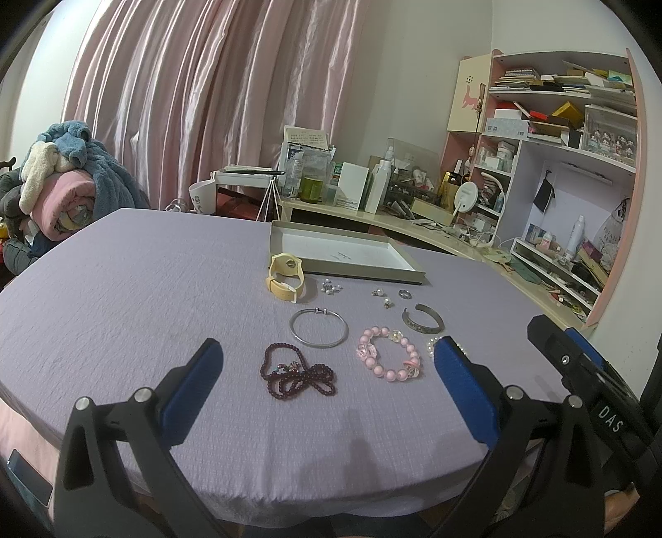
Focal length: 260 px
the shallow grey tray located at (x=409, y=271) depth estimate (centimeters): 46.0
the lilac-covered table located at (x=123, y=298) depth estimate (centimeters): 25.0
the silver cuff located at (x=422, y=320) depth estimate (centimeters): 37.0
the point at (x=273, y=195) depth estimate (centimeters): 85.0
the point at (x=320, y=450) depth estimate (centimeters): 16.4
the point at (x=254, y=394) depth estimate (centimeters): 19.9
